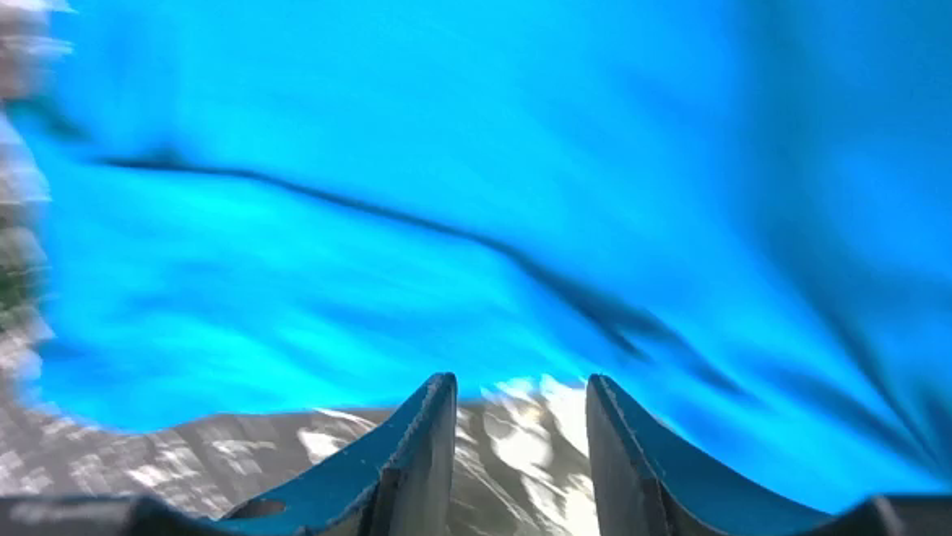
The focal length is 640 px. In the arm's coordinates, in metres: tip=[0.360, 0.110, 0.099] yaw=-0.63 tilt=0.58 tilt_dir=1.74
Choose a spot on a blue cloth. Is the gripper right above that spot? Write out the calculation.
Blue cloth: at (705, 155)
Where the gripper would land: (629, 252)
Gap right in the image ≈ 0.021 m
Gap up in the image ≈ 0.037 m
Image right, in the arm's axes = (cos(yaw), sin(yaw)) = (cos(-0.63), sin(-0.63)) = (0.808, -0.589)
Image up, in the arm's axes = (-sin(yaw), cos(yaw)) = (0.589, 0.808)
Move = gap right * image right + gap up * image up = 0.021 * (0.808, -0.589) + 0.037 * (0.589, 0.808) = (0.039, 0.018) m
Target = tip + move = (0.360, 0.110) + (0.039, 0.018) = (0.399, 0.128) m
Length of the move = sqrt(0.039^2 + 0.018^2) = 0.043 m
Lined up (within 0.02 m)? 0.043 >= 0.02, so no
